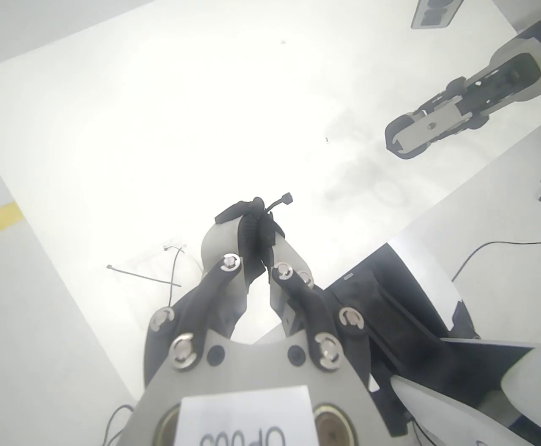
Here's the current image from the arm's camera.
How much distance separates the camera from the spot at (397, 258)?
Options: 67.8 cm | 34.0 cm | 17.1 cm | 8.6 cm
67.8 cm
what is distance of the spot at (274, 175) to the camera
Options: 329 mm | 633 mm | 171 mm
329 mm
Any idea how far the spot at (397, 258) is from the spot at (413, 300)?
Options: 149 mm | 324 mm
149 mm
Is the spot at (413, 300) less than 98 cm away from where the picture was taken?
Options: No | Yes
Yes
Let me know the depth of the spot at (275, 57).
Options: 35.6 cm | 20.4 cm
35.6 cm
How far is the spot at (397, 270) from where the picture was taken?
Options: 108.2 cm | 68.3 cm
68.3 cm
